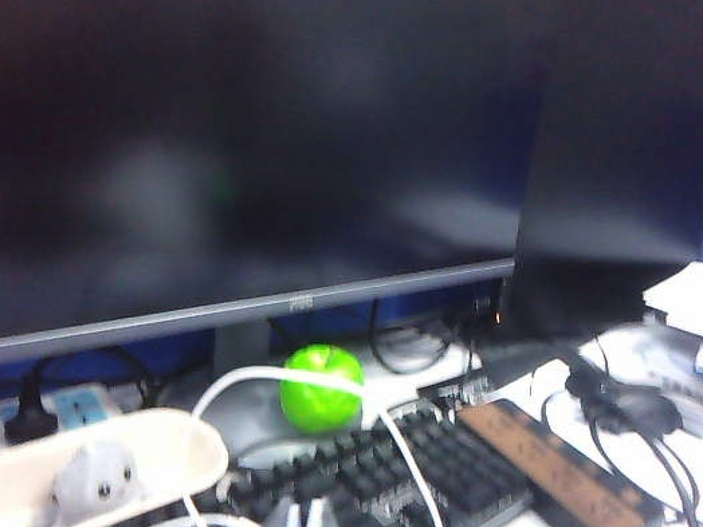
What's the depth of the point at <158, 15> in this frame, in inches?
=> about 16.2 in
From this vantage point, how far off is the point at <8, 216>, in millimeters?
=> about 395 mm
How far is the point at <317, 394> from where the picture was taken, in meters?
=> about 0.546 m
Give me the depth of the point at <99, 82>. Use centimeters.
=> about 40.2 cm
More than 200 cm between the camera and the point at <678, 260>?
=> no
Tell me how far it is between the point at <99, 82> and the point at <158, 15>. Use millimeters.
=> about 60 mm
